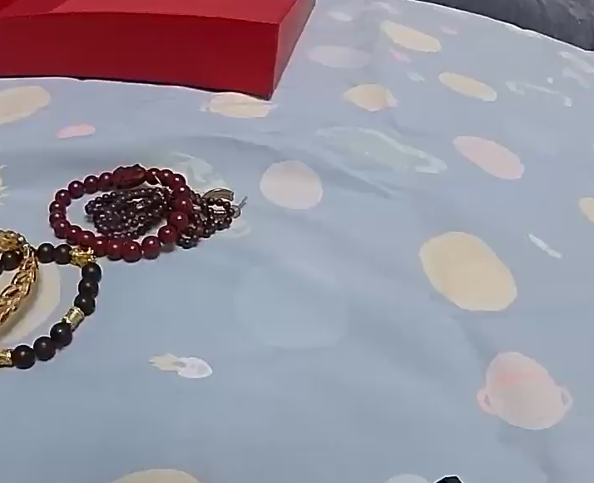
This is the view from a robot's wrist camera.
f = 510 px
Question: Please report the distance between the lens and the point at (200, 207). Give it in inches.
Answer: about 8.7 in

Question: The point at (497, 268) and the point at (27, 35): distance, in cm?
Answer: about 31.6 cm

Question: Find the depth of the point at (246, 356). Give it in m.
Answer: about 0.175 m

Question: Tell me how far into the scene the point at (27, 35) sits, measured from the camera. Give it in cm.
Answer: about 29.7 cm

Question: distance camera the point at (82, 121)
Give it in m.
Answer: about 0.277 m

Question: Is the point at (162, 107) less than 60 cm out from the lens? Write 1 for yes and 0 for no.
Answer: 1

